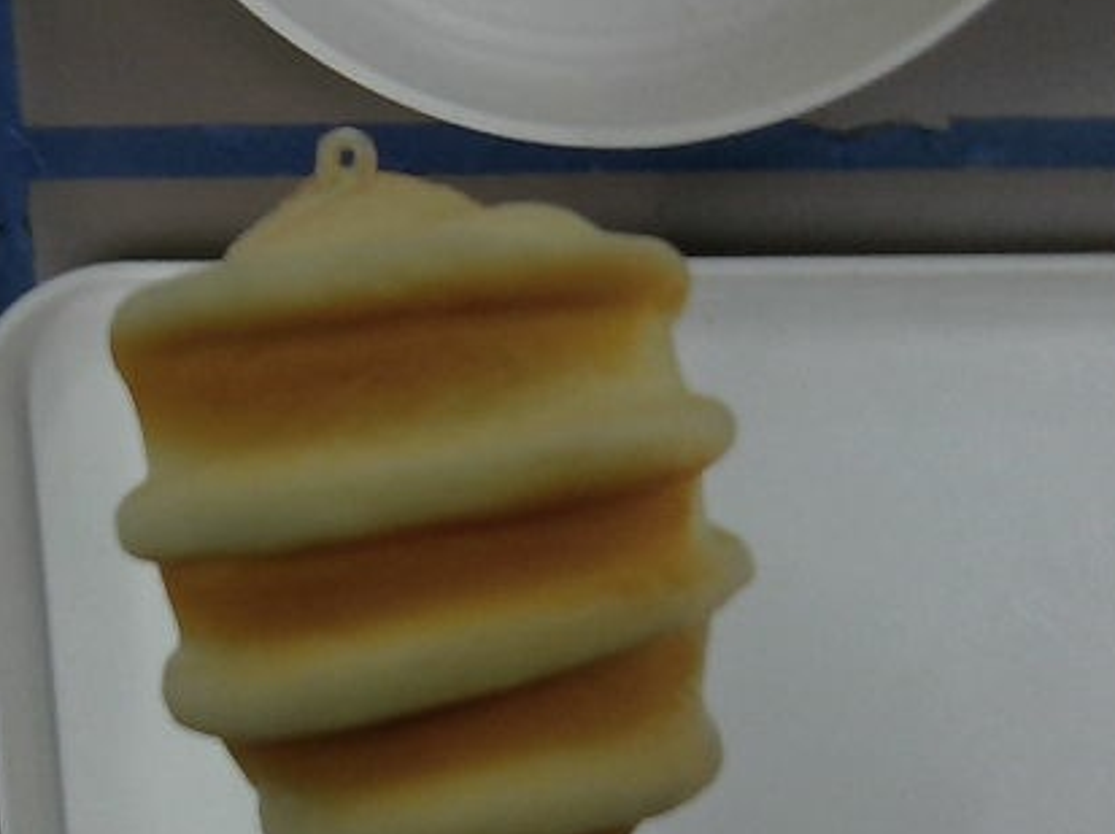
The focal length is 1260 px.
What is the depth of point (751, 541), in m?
0.267
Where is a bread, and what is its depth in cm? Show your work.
Location: (436, 546)
Opposite edges: (143, 289), (716, 739)
Apparent span = sqrt((716 - 143)^2 + (739 - 289)^2) = 729 px
Real span: about 7.1 cm
Distance from the camera = focal length * real span / apparent span = 1260 * 7.1 / 729 = 12.3 cm
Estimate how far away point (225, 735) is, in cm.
11.9
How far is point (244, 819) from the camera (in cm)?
28.0
